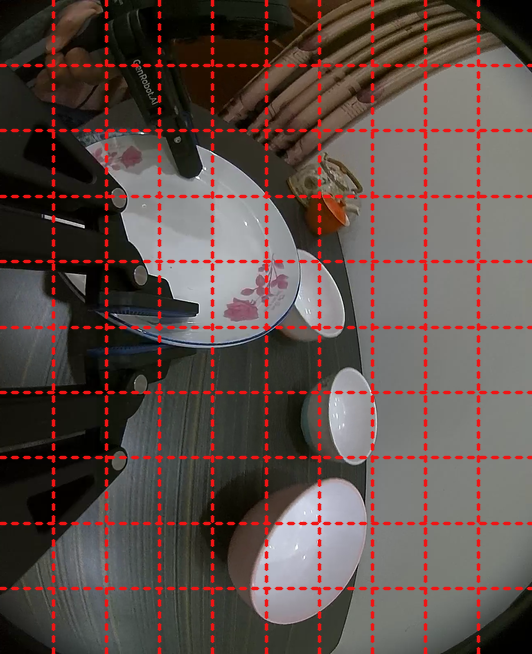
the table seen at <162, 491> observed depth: 6 inches
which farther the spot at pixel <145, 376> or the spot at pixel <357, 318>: the spot at pixel <357, 318>
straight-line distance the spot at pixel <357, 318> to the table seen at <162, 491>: 17 inches
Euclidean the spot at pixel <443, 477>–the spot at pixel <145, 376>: 16 inches
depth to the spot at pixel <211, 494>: 7 inches
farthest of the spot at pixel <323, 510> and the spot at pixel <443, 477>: the spot at pixel <443, 477>
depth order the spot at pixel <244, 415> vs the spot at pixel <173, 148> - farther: the spot at pixel <244, 415>
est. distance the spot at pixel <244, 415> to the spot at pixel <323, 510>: 5 inches
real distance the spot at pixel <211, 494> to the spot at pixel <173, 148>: 11 inches
